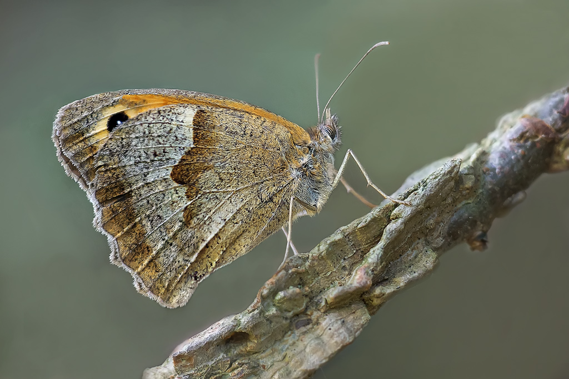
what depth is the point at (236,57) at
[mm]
45 mm

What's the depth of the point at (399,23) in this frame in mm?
46 mm

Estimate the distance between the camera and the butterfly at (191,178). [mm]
38 mm

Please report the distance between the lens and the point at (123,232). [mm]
36 mm

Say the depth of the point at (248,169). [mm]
38 mm

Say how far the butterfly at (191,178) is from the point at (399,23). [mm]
25 mm

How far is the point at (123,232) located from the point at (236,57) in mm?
19 mm

